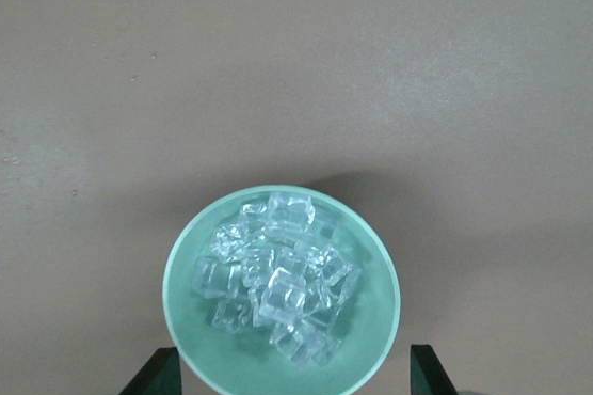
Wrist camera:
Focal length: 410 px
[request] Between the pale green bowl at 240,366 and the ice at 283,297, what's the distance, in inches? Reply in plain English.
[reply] It's about 2.1 inches.
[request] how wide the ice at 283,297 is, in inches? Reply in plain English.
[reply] Maybe 1.0 inches.
